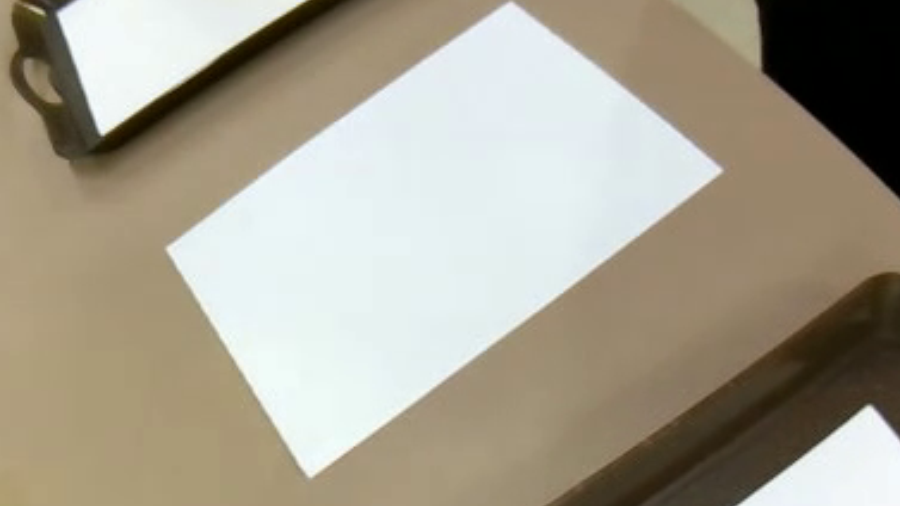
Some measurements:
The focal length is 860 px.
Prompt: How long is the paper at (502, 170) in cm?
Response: 30.2

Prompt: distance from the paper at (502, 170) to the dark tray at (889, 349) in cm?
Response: 25.4

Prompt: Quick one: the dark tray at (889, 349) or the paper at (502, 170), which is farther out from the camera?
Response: paper

